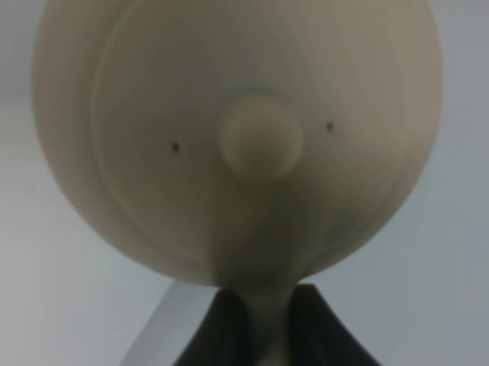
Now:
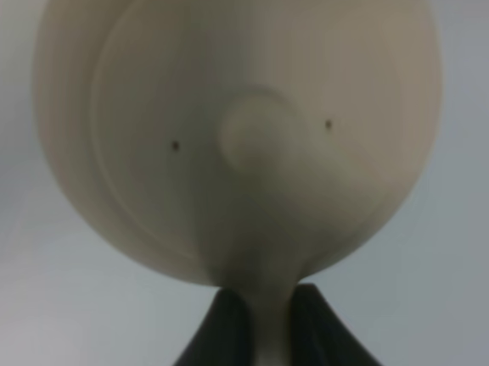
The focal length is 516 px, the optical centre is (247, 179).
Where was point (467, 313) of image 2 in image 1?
[427, 292]
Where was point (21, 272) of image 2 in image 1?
out of view
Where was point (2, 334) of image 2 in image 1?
out of view
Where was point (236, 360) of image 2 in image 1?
on the gripper
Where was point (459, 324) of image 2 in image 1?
[417, 301]
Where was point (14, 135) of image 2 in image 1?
out of view
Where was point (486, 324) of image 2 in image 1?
[443, 304]
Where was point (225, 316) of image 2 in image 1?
on the gripper
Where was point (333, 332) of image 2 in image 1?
on the gripper
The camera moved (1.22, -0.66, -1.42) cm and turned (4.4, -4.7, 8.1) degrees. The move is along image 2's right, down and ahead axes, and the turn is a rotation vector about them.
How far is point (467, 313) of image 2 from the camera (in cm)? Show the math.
Same point in image 1: (427, 292)
Lens distortion: small
With the camera's turn undone = (427, 292) rotated by (-4.4, 4.7, -8.1) degrees = (498, 308)
Parallax in x = 498 − 467 = 31 px
Pixels from centre = 498 − 247 = 251 px
Depth = (focal length × move right − pixels from centre × move ahead) / parallax = (516 × 1.22 − 251 × (-1.42)) / 31 = (629.52 − (-356.42)) / 31 = 985.94 / 31 = 31.8 cm
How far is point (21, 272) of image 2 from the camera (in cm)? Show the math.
Same point in image 1: out of view, so can't triangulate
Estimated depth ≈ 25.2 cm
